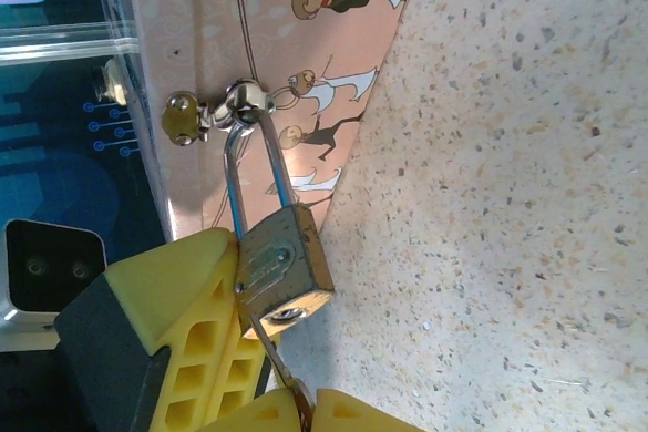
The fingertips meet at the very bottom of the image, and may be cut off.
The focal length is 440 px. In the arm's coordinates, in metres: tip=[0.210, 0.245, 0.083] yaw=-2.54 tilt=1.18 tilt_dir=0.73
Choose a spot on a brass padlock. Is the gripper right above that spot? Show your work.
Brass padlock: pixel (284, 275)
Where the gripper would land: (560, 322)
Offset right in the image ≈ -0.029 m
Offset up in the image ≈ 0.016 m
Image right, in the arm's axes = (cos(yaw), sin(yaw)) = (cos(-2.54), sin(-2.54)) = (-0.824, -0.566)
Image up, in the arm's axes = (-sin(yaw), cos(yaw)) = (0.566, -0.824)
Move = offset right × image right + offset up × image up = -0.029 × (-0.824, -0.566) + 0.016 × (0.566, -0.824) = (0.033, 0.003) m
Goal = tip + move = (0.210, 0.245) + (0.033, 0.003) = (0.243, 0.248) m
Length of the move = √(0.033² + 0.003²) = 0.033 m
Lined up (within 0.02 m)? 0.033 ≥ 0.02, so no
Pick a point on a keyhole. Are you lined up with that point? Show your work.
Keyhole: pixel (287, 312)
Where the gripper would land: (560, 322)
Offset right in the image ≈ -0.027 m
Offset up in the image ≈ 0.006 m
Image right, in the arm's axes = (cos(yaw), sin(yaw)) = (cos(-2.54), sin(-2.54)) = (-0.824, -0.566)
Image up, in the arm's axes = (-sin(yaw), cos(yaw)) = (0.566, -0.824)
Move = offset right × image right + offset up × image up = -0.027 × (-0.824, -0.566) + 0.006 × (0.566, -0.824) = (0.026, 0.010) m
Goal = tip + move = (0.210, 0.245) + (0.026, 0.010) = (0.236, 0.255) m
Length of the move = √(0.026² + 0.010²) = 0.028 m
Lined up (within 0.02 m)? 0.028 ≥ 0.02, so no
